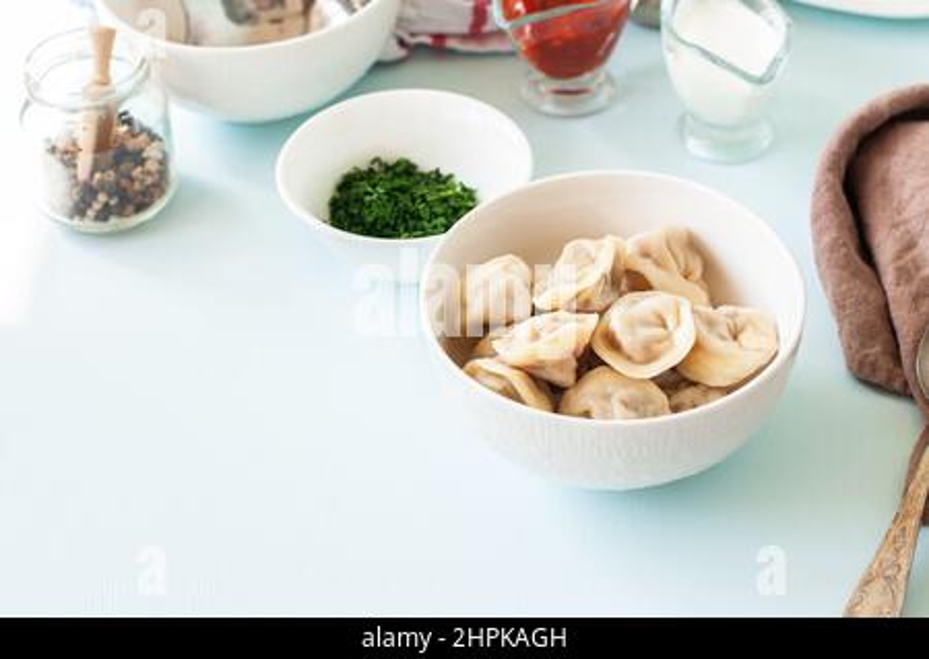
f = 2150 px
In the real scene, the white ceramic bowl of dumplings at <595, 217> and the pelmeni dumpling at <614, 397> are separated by 0.106 m, point to point.
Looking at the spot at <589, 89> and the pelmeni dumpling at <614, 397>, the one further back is the spot at <589, 89>.
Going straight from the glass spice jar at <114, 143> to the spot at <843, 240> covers 0.324 m.
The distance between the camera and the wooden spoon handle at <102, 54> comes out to 0.966 m.
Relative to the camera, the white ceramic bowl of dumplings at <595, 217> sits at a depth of 0.897 m.
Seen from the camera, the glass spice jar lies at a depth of 0.962 m.
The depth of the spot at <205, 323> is 0.930 m.
